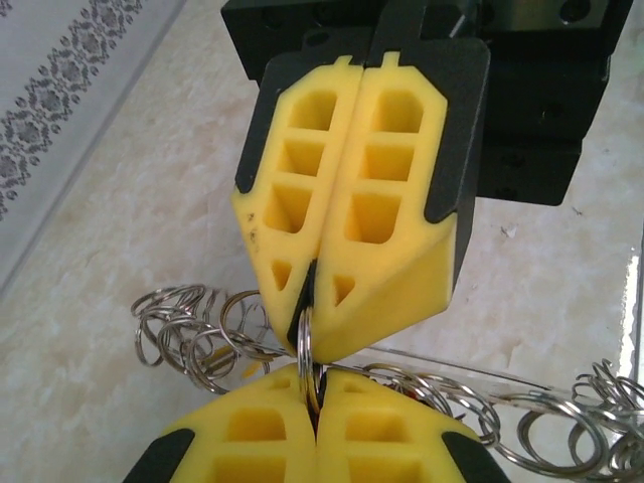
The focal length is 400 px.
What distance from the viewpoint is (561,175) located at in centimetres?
11.5

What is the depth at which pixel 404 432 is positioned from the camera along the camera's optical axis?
2.70 inches

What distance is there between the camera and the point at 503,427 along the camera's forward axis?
30.4 cm

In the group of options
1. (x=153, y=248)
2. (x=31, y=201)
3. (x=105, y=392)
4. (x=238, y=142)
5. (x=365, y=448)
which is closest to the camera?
(x=365, y=448)

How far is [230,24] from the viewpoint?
0.117m

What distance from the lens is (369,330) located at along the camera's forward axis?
85mm

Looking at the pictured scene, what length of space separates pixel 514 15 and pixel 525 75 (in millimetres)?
14

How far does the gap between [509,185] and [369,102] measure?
0.214 feet

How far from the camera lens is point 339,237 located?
80mm

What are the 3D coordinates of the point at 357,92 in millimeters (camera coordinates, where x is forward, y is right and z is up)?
(88, 9, 34)

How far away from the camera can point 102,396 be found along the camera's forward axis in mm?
427

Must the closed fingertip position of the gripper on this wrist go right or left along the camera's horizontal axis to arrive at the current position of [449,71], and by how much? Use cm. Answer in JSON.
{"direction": "right", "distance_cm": 2.7}

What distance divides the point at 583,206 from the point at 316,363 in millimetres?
367

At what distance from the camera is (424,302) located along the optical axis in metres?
0.086

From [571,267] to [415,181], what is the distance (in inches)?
13.02

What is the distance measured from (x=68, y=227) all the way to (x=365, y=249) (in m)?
0.603

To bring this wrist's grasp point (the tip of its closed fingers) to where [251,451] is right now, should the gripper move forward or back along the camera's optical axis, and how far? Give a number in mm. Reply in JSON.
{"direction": "back", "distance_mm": 34}

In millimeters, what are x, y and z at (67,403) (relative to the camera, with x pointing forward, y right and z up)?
(438, -277, -177)

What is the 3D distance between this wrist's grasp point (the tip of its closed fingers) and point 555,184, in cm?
9.2

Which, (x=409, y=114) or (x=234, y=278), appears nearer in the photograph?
(x=409, y=114)

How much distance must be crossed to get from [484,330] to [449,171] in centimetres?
30.2

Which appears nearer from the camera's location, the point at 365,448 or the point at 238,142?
the point at 365,448

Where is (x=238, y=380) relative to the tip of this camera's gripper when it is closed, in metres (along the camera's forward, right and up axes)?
(0.293, -0.075, -0.099)

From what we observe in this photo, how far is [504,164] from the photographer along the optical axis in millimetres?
120

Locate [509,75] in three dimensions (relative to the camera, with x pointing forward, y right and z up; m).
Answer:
(0.101, 0.050, 0.044)

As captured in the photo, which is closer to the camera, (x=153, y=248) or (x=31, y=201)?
(x=153, y=248)

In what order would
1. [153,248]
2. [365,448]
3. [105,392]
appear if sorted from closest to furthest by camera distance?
[365,448] < [105,392] < [153,248]
